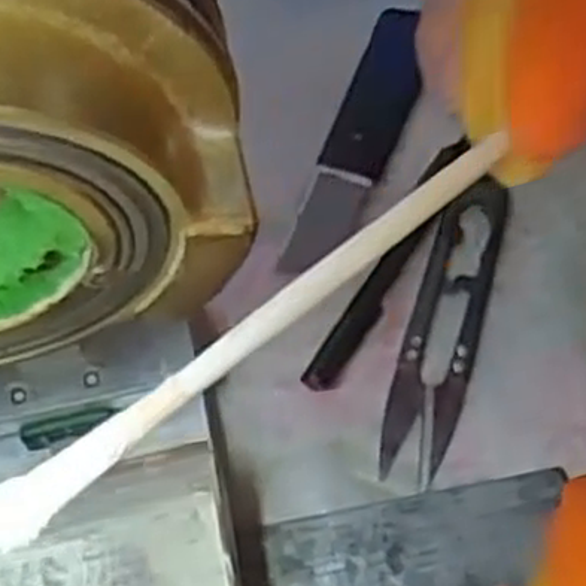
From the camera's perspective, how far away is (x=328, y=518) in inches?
12.49

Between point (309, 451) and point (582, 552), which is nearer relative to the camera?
point (582, 552)

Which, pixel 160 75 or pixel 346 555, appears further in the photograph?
pixel 346 555

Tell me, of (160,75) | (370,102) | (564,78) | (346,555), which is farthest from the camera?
(370,102)

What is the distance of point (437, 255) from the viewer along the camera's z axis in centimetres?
34.5

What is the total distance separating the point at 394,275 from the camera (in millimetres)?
341

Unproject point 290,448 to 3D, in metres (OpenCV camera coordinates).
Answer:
(-0.001, 0.046, 0.328)

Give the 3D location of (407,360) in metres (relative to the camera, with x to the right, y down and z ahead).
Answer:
(0.035, 0.020, 0.334)

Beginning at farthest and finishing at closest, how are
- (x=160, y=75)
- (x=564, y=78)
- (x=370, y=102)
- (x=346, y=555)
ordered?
1. (x=370, y=102)
2. (x=346, y=555)
3. (x=160, y=75)
4. (x=564, y=78)

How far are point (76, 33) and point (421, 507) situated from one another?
0.187 m

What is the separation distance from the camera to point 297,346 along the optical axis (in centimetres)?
34.1

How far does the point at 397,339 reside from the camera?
0.338 metres

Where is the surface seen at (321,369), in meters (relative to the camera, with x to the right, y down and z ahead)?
(0.008, 0.022, 0.325)

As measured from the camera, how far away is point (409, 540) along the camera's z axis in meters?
0.312

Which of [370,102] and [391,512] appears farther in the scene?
[370,102]

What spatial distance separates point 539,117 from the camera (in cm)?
16.7

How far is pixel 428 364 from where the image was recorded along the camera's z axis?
0.335 m

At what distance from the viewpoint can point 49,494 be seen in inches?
7.09

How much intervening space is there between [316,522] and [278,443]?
2.7 cm

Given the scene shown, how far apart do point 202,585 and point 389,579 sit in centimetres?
5.4

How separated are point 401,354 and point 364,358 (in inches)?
0.46

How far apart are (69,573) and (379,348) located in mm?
113

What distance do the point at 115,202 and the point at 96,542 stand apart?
137mm
